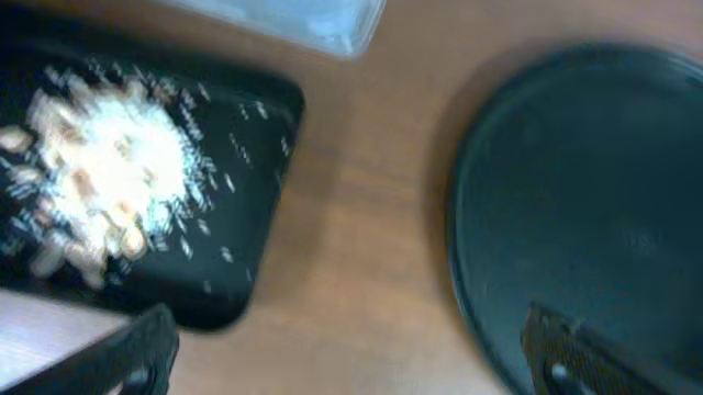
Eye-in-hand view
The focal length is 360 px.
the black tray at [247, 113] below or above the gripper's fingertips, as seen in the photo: above
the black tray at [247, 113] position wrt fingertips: 0.086 metres left, 0.007 metres up, 0.222 metres forward
